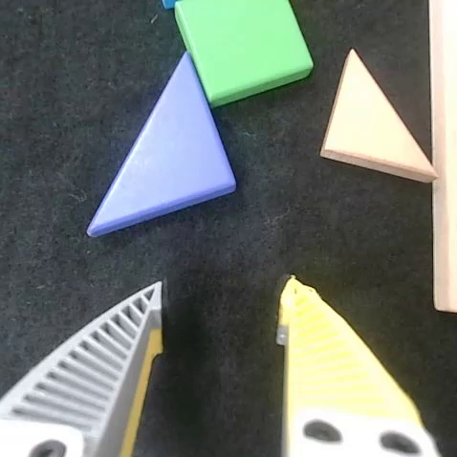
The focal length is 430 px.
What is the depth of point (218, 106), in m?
0.14
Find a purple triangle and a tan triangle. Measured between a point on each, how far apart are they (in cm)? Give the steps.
Purple triangle: at (171, 158), depth: about 13.4 cm
Tan triangle: at (368, 125), depth: about 13.4 cm
Gap in the image plane: about 6.1 cm
Depth gap = 13.4 - 13.4 = 0.0 cm
Straight-line distance = sqrt(gap in the image plane^2 + depth gap^2) = sqrt(6.1^2 + 0.0^2) = 6.1 cm
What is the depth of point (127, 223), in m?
0.13
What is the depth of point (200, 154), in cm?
13.3
